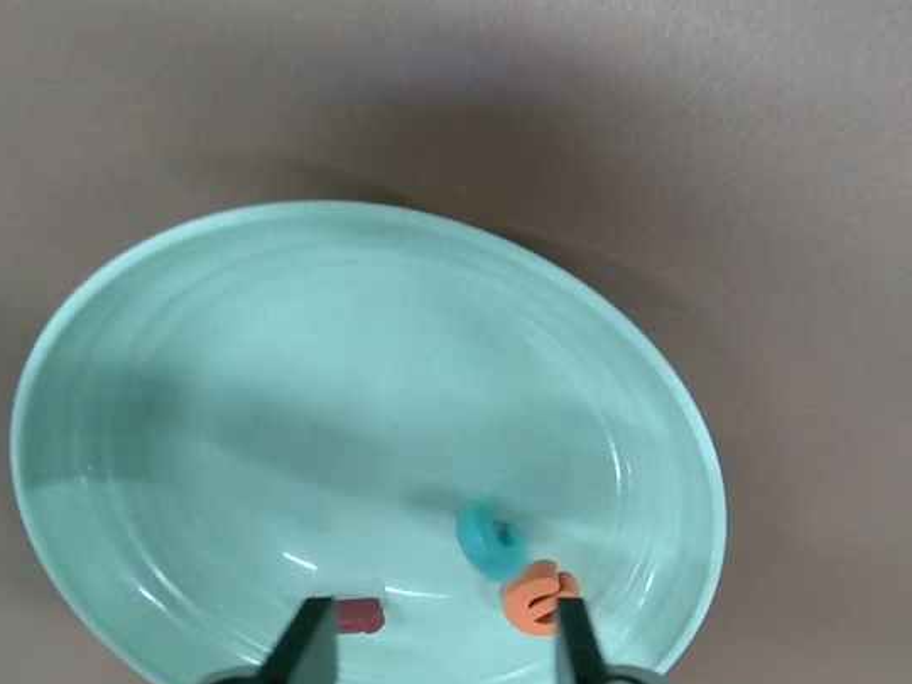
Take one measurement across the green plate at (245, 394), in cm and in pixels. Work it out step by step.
True size ≈ 19.1 cm
Edges: (36, 343), (702, 618)
Size in the image = sqrt((702 - 36)^2 + (618 - 343)^2) = 721 px
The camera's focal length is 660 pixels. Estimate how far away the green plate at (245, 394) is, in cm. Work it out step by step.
Depth = focal length * true size / size in the image = 660 * 19.1 / 721 = 17.5 cm
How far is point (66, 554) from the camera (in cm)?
19.4
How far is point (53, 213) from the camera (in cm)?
17.0
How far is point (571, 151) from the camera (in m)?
0.16
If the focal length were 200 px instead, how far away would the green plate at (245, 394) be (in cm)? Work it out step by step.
Depth = focal length * true size / size in the image = 200 * 19.1 / 721 = 5.3 cm
